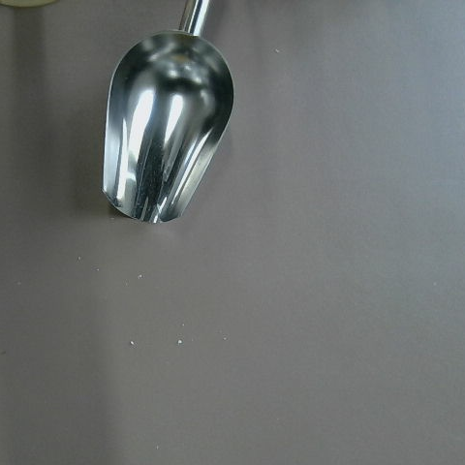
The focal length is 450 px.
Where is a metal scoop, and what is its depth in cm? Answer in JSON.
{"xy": [164, 137], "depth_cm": 36.0}
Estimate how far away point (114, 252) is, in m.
0.378
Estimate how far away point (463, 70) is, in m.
0.393
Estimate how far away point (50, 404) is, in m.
0.370
